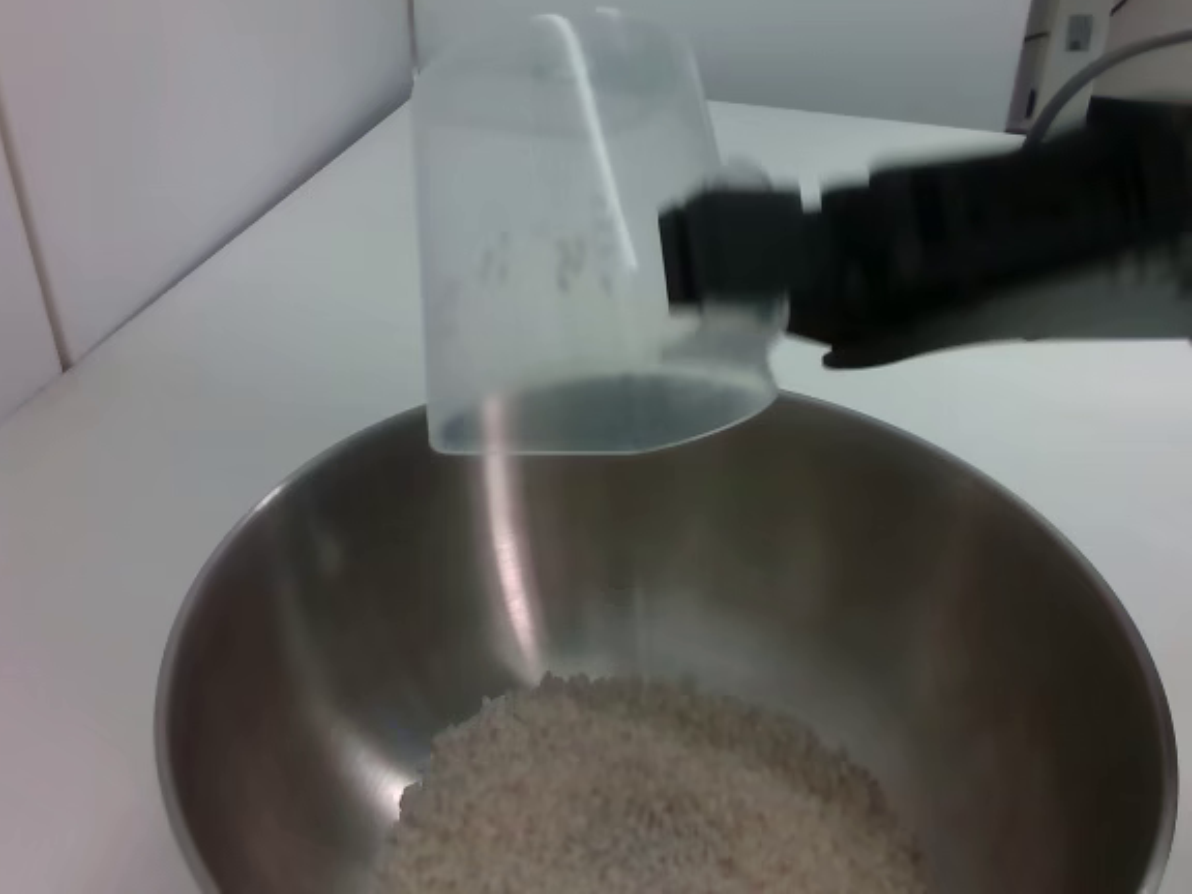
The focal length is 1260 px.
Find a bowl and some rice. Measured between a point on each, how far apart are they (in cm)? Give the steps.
Bowl: at (803, 563), depth ≈ 38.2 cm
Rice: at (582, 785), depth ≈ 36.0 cm
Gap across the image ≈ 9.1 cm
Depth gap = 38.2 - 36.0 = 2.2 cm
Total distance = sqrt(gap across the image^2 + depth gap^2) = sqrt(9.1^2 + 2.2^2) = 9.4 cm
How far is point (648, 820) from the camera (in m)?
0.351
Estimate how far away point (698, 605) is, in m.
0.396
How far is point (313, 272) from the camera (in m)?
0.620
